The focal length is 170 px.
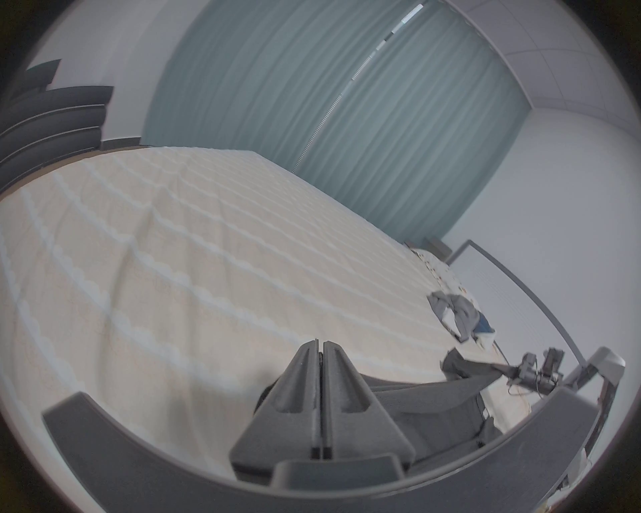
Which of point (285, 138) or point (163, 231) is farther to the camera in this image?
point (285, 138)

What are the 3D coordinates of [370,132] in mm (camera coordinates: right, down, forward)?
(405, -996, 1181)

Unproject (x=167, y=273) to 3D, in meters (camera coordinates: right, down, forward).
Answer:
(-0.174, 0.020, 0.158)

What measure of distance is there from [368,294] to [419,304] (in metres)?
0.28

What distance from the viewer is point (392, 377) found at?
0.743 feet

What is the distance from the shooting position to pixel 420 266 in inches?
42.98

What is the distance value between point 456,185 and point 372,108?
3.634 feet

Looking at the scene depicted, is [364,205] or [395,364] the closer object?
[395,364]

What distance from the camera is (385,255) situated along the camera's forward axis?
0.76m

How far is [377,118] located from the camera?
1.11 meters

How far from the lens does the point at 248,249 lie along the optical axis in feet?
0.90

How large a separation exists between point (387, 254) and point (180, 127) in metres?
2.06

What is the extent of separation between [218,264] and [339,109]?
147.4 cm

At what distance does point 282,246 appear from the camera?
1.123 ft

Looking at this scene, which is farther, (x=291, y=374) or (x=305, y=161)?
(x=305, y=161)

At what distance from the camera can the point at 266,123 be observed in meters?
1.16

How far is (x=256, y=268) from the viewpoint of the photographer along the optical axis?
254 mm

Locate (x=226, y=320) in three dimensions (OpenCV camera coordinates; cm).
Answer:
(-10.0, 6.9, 16.7)

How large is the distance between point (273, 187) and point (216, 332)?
577 mm

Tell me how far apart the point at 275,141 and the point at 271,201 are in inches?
43.71

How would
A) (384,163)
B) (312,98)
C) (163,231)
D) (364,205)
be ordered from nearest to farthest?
1. (163,231)
2. (312,98)
3. (384,163)
4. (364,205)

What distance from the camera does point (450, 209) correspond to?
153.4 centimetres

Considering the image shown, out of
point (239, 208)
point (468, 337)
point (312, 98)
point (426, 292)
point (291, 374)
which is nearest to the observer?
point (291, 374)
